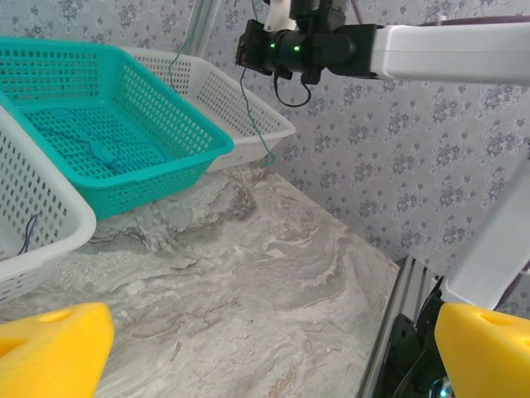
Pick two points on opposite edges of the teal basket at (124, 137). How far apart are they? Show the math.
True size ≈ 33.1 cm
Edge pixels: (47, 41), (176, 192)
Apparent size = √((176 − 47)² + (192 − 41)²) = 199 px
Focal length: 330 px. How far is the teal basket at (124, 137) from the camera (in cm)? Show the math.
Distance = focal length × true size / apparent size = 330 × 33.1 / 199 = 54.9 cm
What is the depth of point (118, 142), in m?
0.576
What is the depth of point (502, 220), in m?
0.341
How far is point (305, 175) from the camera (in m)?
0.808
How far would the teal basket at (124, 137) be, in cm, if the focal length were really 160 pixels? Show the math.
Distance = focal length × true size / apparent size = 160 × 33.1 / 199 = 26.6 cm
